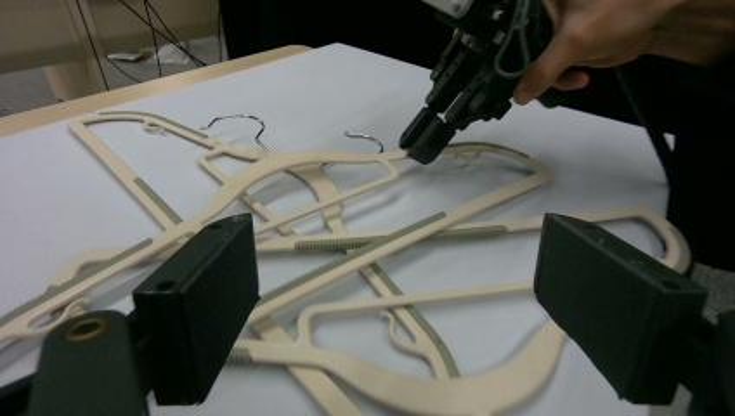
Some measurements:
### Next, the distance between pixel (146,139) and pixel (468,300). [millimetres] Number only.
311

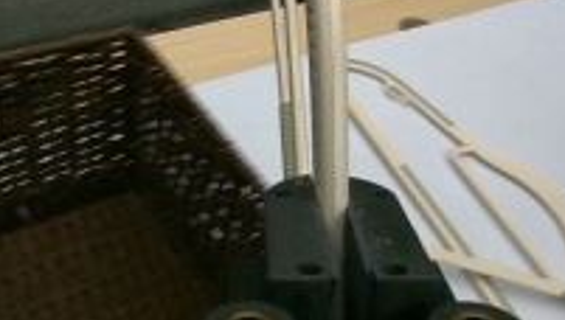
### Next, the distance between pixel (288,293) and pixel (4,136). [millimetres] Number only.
318

